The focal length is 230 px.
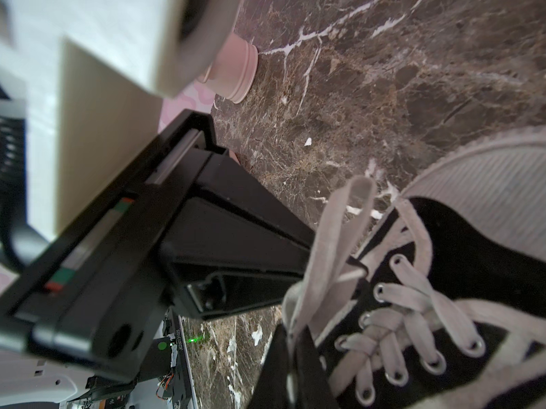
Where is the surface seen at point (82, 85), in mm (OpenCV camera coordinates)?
(-35, -21, 46)

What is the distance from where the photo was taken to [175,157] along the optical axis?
0.096 metres

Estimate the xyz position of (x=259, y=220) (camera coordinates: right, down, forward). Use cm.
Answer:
(-0.5, 0.6, 8.8)

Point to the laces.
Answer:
(333,226)

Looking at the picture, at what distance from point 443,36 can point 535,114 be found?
7.7cm

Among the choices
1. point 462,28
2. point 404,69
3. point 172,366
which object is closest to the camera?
point 462,28

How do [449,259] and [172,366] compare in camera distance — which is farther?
[172,366]

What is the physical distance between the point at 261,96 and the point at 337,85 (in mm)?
152

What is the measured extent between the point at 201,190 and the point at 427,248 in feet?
0.333

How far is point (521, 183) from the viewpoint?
0.078 meters

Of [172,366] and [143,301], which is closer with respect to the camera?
[143,301]

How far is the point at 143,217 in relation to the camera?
75 mm

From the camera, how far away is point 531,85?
0.347 feet

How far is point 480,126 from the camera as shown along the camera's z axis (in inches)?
4.75

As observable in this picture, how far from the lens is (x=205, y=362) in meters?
0.370

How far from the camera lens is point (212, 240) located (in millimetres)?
77

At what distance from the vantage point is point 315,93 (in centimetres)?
24.5

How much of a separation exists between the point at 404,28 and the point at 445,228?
15.7 cm
